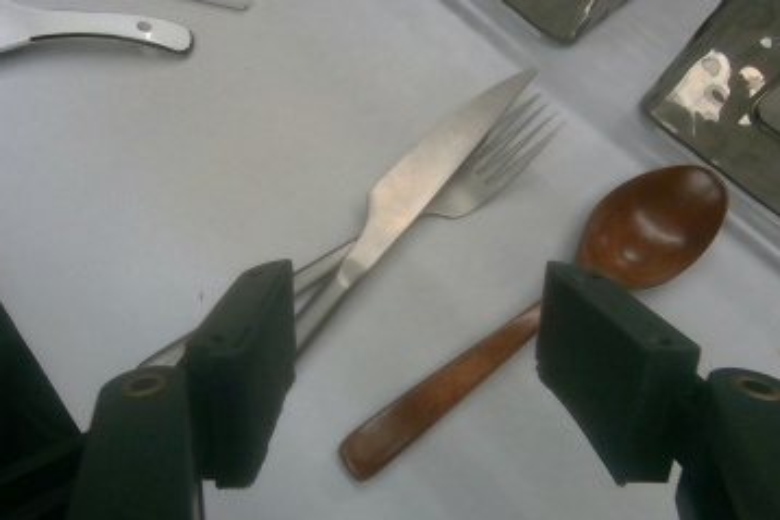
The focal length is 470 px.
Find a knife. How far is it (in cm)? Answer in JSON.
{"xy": [401, 194], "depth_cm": 19.1}
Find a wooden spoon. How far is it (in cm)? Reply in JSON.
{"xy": [654, 220], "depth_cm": 18.4}
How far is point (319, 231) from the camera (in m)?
0.20
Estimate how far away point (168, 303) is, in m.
0.18
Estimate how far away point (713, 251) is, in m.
0.20
